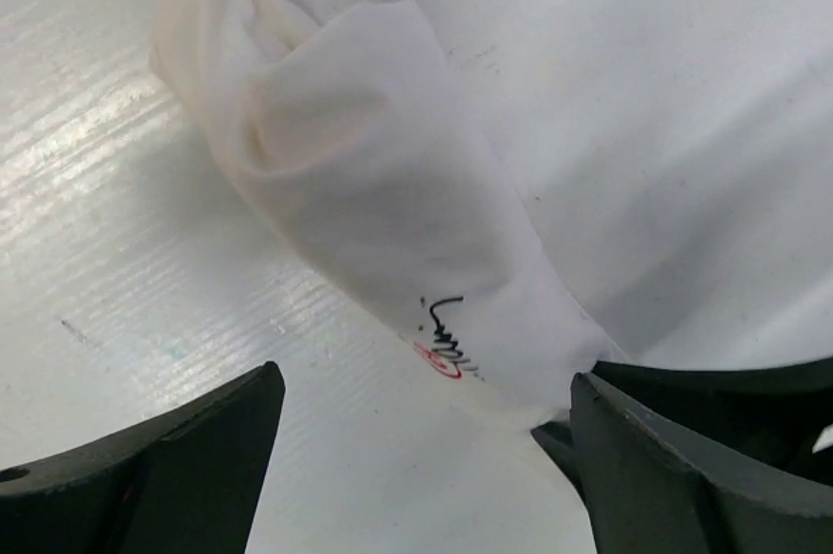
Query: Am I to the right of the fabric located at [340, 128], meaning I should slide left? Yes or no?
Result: yes
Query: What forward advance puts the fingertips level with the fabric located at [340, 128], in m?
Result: 0.043 metres
